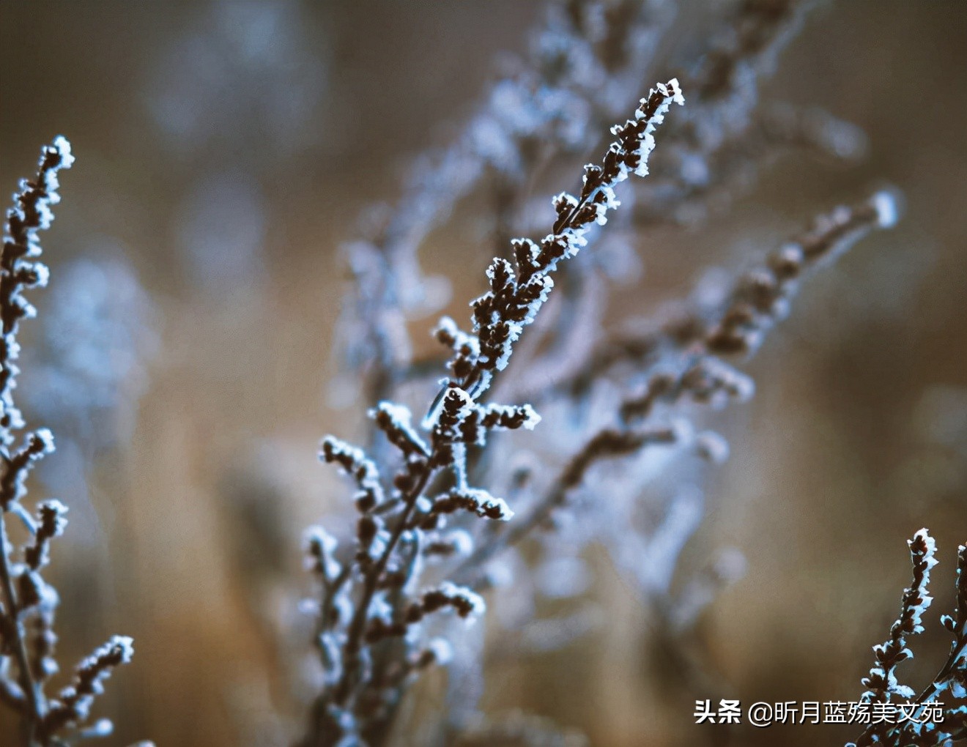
From the lens, the frosted plant sprig near (450, 428) is about 14.4 centimeters away.
The z-distance from the camera to the spot at pixel (6, 618) is 16.2 centimeters.
From the lens, the spot at pixel (460, 414) is about 14.1 centimeters away.
Of the spot at pixel (726, 81) and the spot at pixel (51, 520), the one in front from the camera's view is the spot at pixel (51, 520).
The distance separating the spot at pixel (460, 414) and the frosted plant sprig near (450, 428) is roughly 0.4 centimeters.
